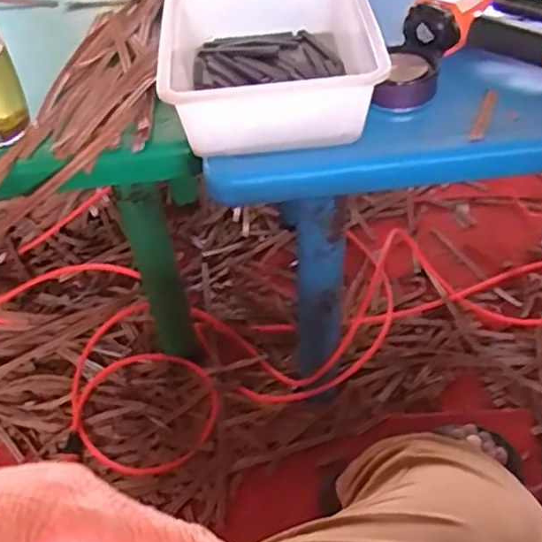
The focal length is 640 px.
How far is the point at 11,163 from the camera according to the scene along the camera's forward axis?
683 millimetres

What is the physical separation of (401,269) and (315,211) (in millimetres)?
533

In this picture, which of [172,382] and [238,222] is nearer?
[172,382]

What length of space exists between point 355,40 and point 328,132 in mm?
176

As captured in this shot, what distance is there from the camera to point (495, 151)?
2.035 ft

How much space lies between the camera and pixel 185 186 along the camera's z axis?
1380 mm

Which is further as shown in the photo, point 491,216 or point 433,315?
point 491,216

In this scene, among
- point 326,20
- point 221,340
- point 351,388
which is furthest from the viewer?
point 221,340

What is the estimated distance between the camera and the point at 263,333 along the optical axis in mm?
1099

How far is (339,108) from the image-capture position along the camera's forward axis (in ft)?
1.969

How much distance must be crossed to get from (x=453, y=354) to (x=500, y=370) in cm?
7.6

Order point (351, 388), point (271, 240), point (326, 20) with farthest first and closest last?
point (271, 240) → point (351, 388) → point (326, 20)

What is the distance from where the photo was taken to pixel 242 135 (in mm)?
613

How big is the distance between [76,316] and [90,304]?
3.7 cm

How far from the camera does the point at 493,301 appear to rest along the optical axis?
112.4 centimetres

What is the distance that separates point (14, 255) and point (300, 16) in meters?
0.765

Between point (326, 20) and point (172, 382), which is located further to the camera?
point (172, 382)

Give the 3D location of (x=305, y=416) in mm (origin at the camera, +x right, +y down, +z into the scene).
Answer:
(53, 223, 978)

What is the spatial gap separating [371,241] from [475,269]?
0.207 m

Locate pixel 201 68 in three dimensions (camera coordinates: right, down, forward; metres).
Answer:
(-0.082, -0.237, 0.762)

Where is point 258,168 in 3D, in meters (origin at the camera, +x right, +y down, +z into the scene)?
(-0.012, -0.100, 0.636)

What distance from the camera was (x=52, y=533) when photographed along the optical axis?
177 mm

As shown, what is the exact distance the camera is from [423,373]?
3.335 ft
